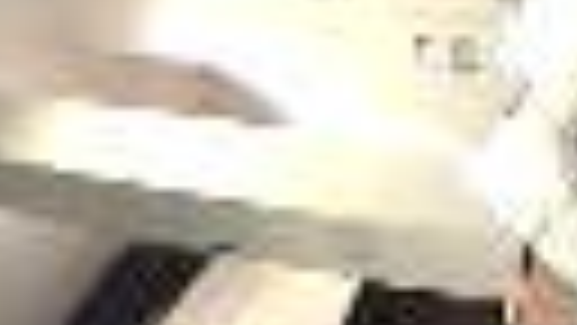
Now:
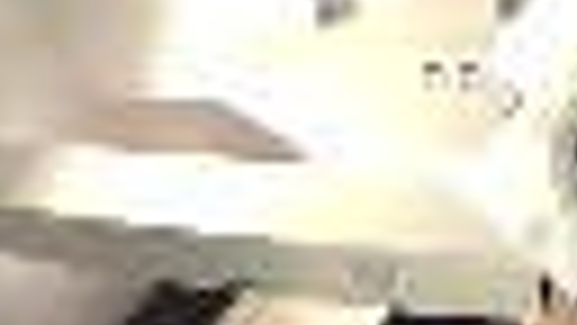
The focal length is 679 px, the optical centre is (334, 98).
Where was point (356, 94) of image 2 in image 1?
[348, 63]
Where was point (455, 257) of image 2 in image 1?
[445, 233]
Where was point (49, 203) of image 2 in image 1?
[34, 157]
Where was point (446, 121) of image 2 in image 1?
[439, 96]
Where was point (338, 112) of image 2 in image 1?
[329, 80]
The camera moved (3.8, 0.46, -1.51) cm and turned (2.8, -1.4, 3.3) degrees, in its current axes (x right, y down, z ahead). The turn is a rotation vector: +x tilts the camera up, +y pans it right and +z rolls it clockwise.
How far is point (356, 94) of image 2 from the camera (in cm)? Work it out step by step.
In image 1: (348, 63)
Lens distortion: small
With the camera's turn undone = (348, 63) rotated by (-2.8, 1.4, -3.3) degrees = (363, 95)
Disparity in x = 363 - 356 = 7 px, too small to triangulate
Estimated depth ≈ 386.3 cm
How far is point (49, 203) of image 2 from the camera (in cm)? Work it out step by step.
In image 1: (34, 157)
Lens distortion: too large to triangulate
Estimated depth ≈ 327.0 cm
